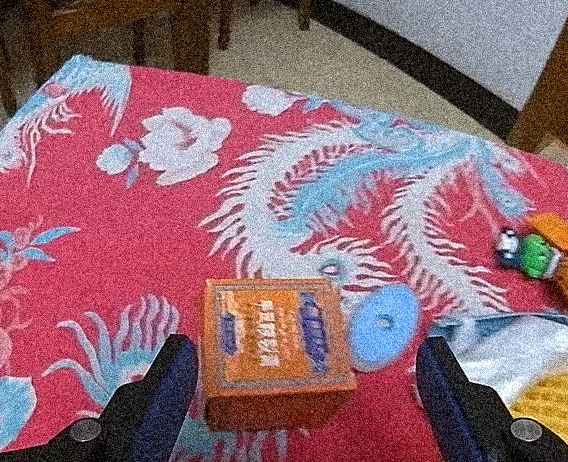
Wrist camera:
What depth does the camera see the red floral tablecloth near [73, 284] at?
Approx. 19.5cm
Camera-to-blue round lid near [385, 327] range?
Approx. 19.9cm
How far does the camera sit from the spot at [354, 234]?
Approx. 23.6cm
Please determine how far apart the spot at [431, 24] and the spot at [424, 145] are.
Approx. 129.8cm
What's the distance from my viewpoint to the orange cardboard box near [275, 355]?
Approx. 13.8cm
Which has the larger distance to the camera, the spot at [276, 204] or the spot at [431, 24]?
The spot at [431, 24]
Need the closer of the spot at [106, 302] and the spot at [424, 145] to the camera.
The spot at [106, 302]
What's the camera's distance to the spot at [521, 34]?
Approx. 110.3cm
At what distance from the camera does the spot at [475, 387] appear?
Approx. 9.0cm
